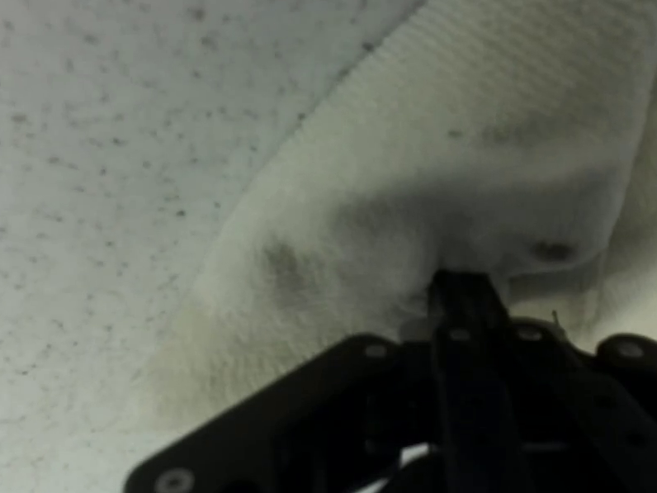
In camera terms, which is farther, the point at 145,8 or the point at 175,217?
the point at 175,217

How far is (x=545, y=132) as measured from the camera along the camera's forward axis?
5.24 inches

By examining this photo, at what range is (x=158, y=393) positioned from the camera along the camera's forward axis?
18.3cm

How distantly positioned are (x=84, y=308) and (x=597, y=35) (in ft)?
0.444

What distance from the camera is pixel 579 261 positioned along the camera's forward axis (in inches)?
6.52

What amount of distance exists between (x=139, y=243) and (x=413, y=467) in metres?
0.083

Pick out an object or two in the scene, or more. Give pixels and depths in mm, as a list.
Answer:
- cloth (540, 80): 125 mm

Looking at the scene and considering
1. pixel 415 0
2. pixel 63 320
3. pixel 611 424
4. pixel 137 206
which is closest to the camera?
pixel 611 424

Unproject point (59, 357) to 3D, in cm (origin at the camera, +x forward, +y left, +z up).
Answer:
(16.7, 7.3, -3.0)

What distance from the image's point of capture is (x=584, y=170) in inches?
5.61

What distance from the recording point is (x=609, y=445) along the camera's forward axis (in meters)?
0.087

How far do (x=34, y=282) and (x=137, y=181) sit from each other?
3.9cm

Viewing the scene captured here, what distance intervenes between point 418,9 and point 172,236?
7.5cm

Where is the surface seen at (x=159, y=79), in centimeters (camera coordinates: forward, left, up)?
(11.4, 3.2, 3.1)

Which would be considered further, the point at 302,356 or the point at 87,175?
the point at 302,356

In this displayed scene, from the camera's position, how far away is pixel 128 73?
112 mm

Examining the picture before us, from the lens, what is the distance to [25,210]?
0.130 m

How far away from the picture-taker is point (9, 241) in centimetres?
13.5
